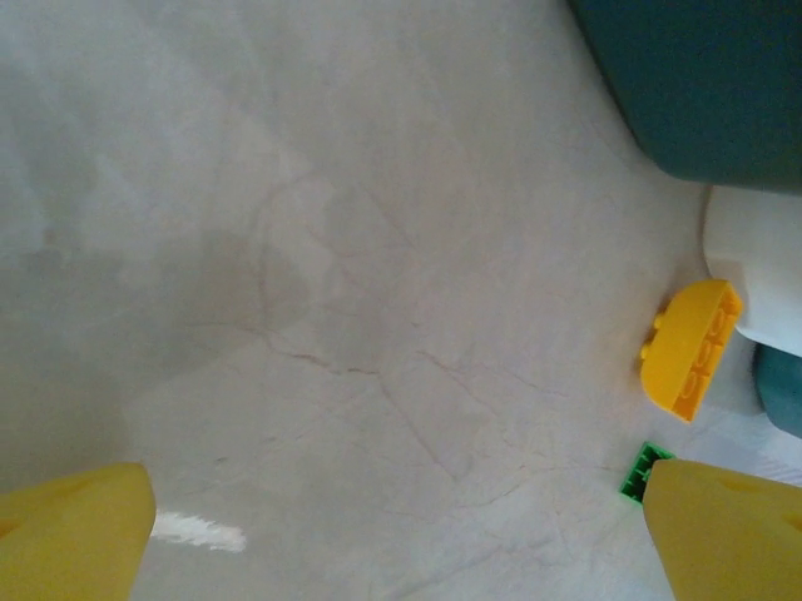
Would a gripper starting at the left edge of the image have more or less risk of hitting the dark teal plastic tub at <703, 74> than one at the right edge?
Answer: less
With the gripper at the image centre, which of its sides is more likely to bump the white container at <753, 228>, right or left?
Answer: right
Suppose the image is mirrored across its vertical midline. Is the white container at <753, 228> then left or right of centre?
Answer: left
Suppose you tipped the photo onto its side so its top edge faced right. Which of the green lego at <633, 487> or the yellow-orange lego at <694, 328> would sit nearer the right edge?
Answer: the yellow-orange lego
